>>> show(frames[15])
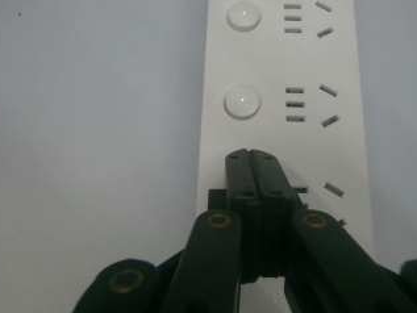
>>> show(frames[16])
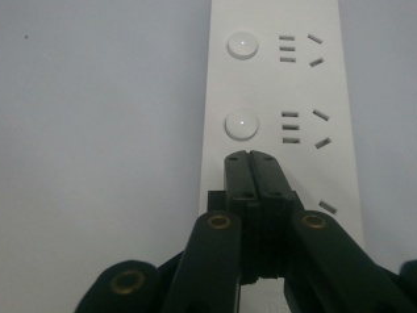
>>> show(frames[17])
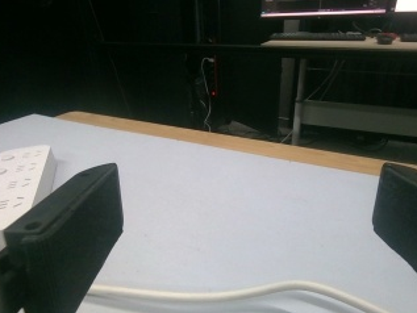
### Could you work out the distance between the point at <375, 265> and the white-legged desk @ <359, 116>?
165 cm

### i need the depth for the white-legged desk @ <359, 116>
168 cm

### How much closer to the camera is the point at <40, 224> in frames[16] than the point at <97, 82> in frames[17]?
144 cm

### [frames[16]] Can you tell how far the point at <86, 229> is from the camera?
15 cm

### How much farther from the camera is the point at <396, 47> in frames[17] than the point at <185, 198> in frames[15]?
93 cm

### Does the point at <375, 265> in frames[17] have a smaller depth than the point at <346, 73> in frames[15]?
no

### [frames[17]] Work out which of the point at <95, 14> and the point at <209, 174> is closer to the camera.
the point at <209, 174>

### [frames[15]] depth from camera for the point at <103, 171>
15 cm

